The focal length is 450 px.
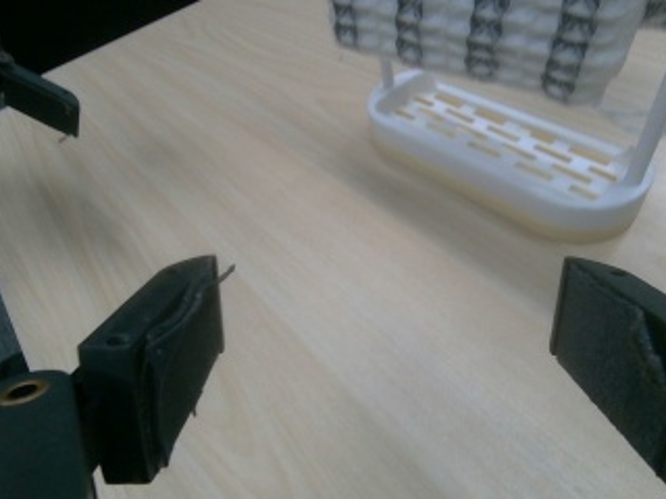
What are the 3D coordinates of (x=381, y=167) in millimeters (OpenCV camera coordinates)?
(31, -51, 282)

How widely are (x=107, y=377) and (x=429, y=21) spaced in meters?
0.196

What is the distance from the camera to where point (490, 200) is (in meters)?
0.239

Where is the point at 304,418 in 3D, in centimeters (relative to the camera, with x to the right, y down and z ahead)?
(-1.2, 7.2, 19.2)

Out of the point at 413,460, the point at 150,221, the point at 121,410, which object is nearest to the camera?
the point at 121,410

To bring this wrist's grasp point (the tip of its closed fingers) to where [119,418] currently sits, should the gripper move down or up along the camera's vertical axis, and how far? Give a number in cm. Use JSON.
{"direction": "down", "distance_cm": 1.8}

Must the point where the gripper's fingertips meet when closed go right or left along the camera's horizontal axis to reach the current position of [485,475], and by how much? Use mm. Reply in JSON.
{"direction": "right", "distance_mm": 45}

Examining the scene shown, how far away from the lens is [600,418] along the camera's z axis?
16.8 cm

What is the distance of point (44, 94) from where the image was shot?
0.244 meters

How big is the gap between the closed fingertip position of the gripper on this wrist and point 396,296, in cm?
11.2

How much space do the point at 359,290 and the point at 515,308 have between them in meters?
0.074

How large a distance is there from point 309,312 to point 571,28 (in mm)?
165

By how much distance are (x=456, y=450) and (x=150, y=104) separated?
356 mm

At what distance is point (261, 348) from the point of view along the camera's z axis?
218 millimetres

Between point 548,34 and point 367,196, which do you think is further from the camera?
point 367,196

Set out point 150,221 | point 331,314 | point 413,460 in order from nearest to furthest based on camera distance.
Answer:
1. point 413,460
2. point 331,314
3. point 150,221

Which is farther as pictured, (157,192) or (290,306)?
(157,192)

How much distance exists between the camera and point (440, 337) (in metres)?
0.202

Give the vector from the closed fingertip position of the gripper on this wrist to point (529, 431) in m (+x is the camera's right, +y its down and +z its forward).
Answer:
(0.063, 0.063, 0.058)

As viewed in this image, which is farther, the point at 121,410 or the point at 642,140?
the point at 642,140

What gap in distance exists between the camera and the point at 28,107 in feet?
0.820

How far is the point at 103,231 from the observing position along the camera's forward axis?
11.57 inches

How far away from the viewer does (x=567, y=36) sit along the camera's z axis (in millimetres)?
172

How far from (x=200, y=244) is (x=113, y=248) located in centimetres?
5.9

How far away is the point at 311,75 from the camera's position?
367 millimetres

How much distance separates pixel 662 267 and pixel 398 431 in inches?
5.60

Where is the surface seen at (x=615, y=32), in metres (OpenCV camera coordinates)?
(0.104, -0.080, 0.162)
